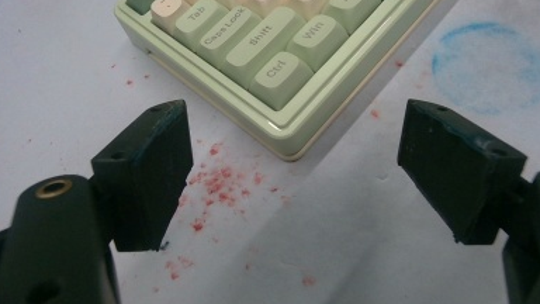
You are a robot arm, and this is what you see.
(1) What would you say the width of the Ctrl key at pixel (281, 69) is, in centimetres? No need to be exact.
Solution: 2 centimetres
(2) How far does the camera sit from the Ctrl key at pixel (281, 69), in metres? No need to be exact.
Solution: 0.12 metres
